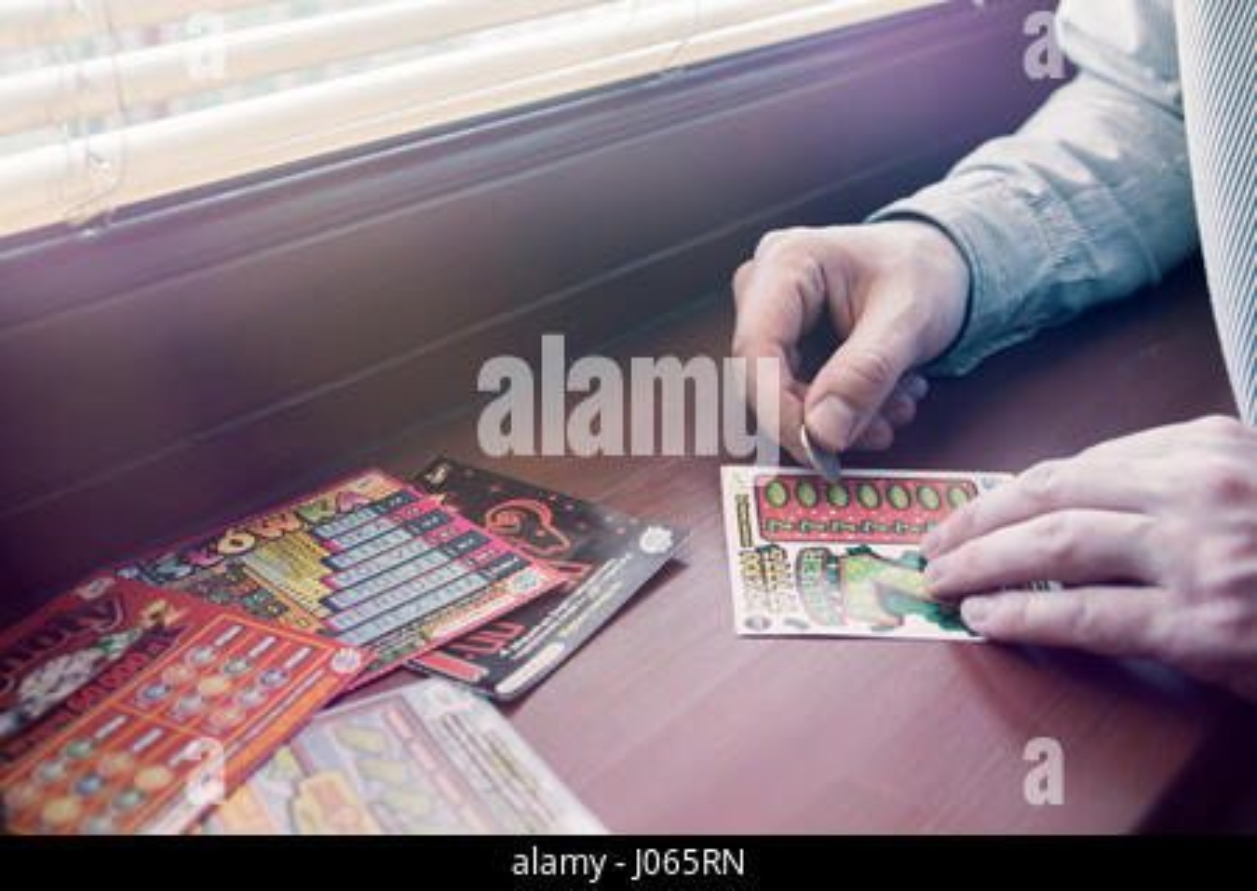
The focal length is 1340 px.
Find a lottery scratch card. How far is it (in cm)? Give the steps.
Location: (358, 571)
Opposite edges: (118, 571), (560, 576)
Apparent size = sqrt((560 - 118)^2 + (576 - 571)^2) = 442 px
Physical size: about 14.5 cm
Depth = focal length * physical size / apparent size = 1340 * 14.5 / 442 = 44.0 cm
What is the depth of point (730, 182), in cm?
61.7
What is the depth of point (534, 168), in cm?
53.1
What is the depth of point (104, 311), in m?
0.435
